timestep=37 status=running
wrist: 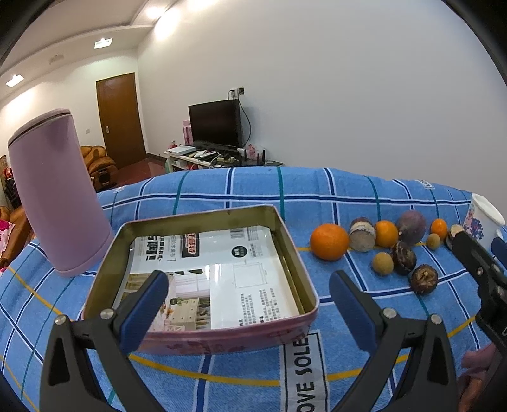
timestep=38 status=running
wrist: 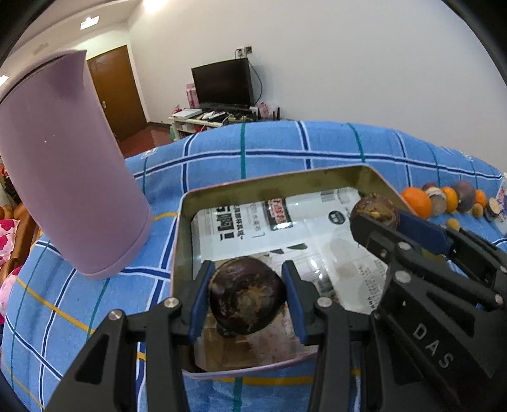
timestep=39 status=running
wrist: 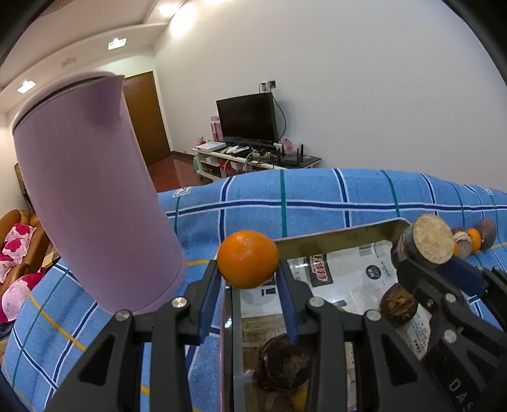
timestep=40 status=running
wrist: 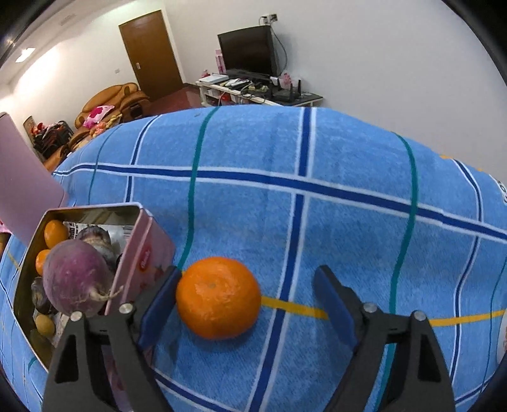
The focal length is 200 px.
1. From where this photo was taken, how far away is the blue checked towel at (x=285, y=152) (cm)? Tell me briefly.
It's roughly 12.0 cm from the lens.
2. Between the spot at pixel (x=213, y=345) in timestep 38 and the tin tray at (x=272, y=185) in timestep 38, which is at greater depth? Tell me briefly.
It's the tin tray at (x=272, y=185) in timestep 38.
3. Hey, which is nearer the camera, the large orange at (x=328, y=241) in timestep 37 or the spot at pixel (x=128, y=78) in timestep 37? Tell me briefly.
Closer: the large orange at (x=328, y=241) in timestep 37
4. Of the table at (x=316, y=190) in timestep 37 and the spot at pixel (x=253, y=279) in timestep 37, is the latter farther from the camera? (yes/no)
No
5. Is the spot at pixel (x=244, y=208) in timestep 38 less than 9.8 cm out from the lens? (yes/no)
No
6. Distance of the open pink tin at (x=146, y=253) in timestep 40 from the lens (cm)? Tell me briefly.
It's about 11.1 cm away.
